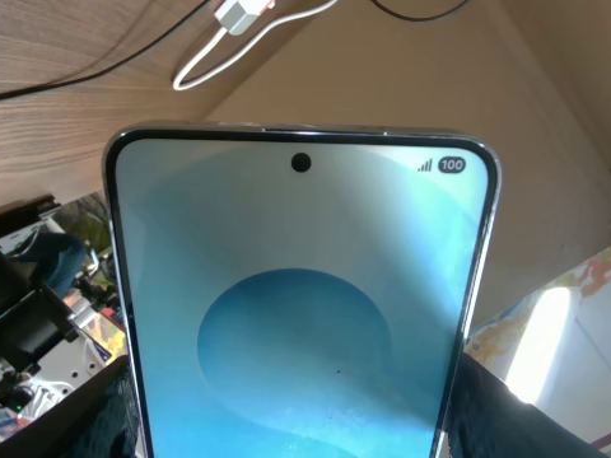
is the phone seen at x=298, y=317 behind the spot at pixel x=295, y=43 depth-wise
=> no
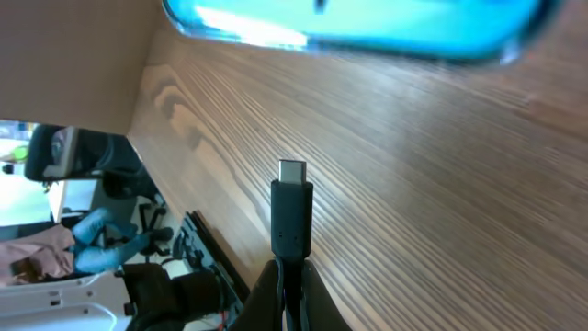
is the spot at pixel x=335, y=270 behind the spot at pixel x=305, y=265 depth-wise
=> yes
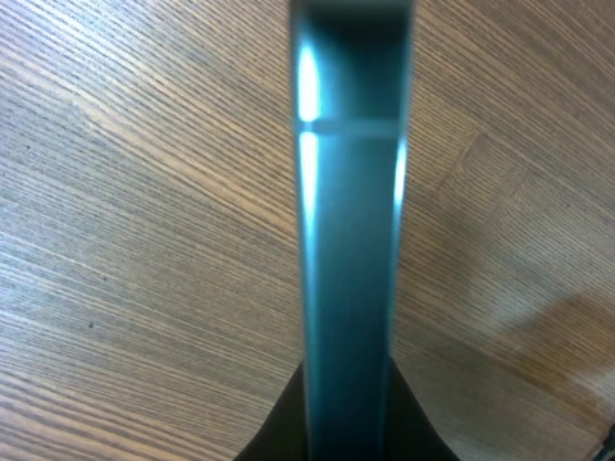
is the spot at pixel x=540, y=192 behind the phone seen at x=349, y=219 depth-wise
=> yes
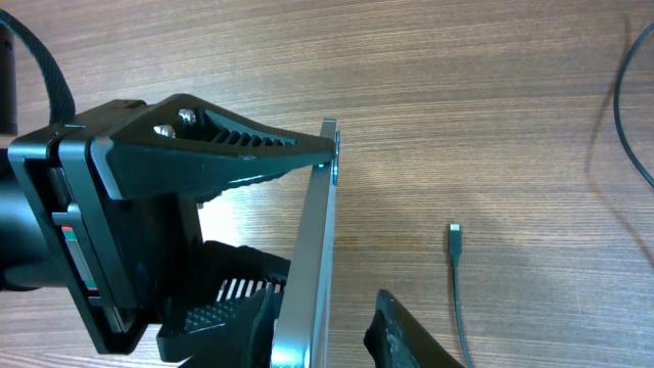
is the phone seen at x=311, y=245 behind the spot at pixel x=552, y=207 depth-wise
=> no
